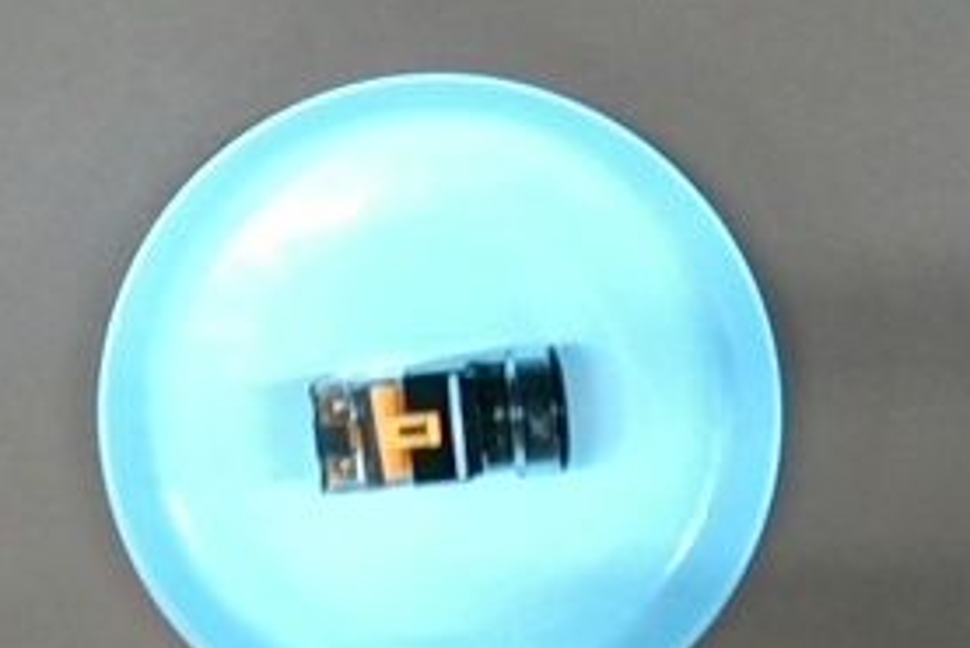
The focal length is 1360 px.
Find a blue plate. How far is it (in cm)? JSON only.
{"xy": [432, 215], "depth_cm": 37.3}
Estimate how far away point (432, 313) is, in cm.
37.8
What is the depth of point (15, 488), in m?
0.40
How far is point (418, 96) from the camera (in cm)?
36.1
